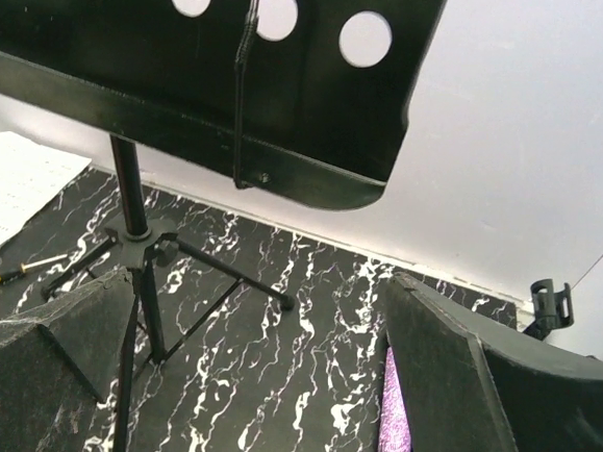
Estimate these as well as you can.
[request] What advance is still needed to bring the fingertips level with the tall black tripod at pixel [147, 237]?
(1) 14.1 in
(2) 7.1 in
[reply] (2)
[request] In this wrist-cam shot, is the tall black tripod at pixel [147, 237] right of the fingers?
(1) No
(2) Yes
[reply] (1)
